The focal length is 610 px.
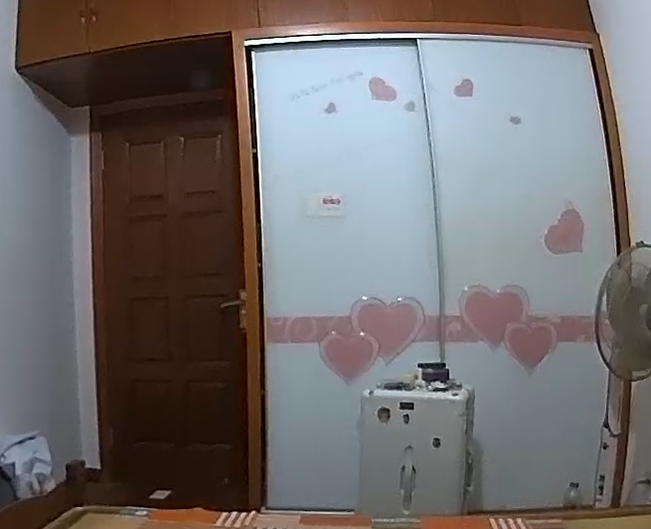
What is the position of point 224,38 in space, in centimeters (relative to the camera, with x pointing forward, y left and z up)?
(249.2, 38.4, 97.6)

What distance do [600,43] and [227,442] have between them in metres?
2.590

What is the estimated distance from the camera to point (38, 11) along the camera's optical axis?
2.494 m

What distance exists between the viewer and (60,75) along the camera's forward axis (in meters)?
2.635

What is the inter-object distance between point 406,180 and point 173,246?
4.173ft

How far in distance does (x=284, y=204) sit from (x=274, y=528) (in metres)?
1.360

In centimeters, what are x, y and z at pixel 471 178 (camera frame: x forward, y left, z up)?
(239.3, -58.8, 34.9)

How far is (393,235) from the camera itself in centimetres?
239.3

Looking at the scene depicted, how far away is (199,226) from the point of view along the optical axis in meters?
3.029

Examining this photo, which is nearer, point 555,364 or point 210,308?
point 555,364

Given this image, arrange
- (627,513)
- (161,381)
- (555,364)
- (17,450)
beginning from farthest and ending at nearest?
(161,381) → (555,364) → (17,450) → (627,513)

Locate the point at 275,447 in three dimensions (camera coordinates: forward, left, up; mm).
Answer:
(2335, 184, -715)

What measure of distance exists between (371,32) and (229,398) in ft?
5.975

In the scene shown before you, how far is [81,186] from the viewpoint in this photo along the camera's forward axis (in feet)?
10.071

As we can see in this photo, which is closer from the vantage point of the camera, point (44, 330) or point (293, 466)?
point (293, 466)

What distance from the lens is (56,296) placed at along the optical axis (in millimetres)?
2782

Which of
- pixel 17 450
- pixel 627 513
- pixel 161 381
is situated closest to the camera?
pixel 627 513

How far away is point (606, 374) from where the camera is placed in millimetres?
2281

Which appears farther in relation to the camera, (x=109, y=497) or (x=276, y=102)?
(x=109, y=497)

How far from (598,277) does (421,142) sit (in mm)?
882

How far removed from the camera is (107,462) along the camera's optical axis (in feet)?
9.641

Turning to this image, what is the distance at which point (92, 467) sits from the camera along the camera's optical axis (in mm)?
2940

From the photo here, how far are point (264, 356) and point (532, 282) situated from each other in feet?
3.615
